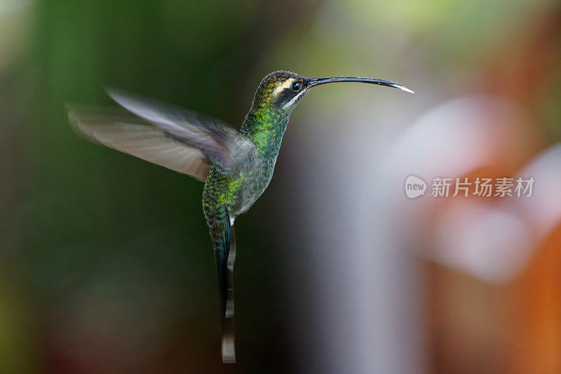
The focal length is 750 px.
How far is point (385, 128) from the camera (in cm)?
34.5
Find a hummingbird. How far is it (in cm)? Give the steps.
Position in the image: (211, 155)
Endpoints: (71, 107), (267, 183)
Size in the image = sqrt((267 - 71)^2 + (183 - 107)^2) = 210 px
Real size ≈ 6.9 cm
Depth = focal length * real size / size in the image = 750 * 6.9 / 210 = 24.6 cm
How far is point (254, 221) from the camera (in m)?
0.344
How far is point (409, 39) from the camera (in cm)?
34.1
